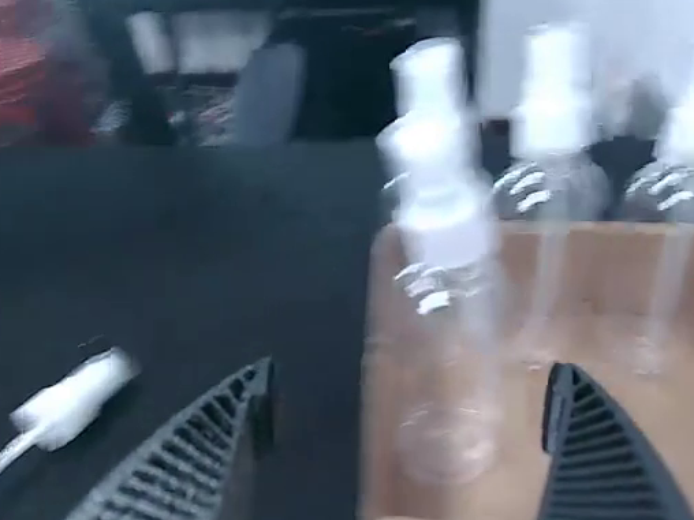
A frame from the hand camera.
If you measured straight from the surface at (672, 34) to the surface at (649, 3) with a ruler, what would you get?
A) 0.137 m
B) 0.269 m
A

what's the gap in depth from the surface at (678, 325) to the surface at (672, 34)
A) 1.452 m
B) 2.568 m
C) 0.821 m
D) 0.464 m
C

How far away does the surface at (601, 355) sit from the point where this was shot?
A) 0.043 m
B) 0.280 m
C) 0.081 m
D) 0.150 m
B

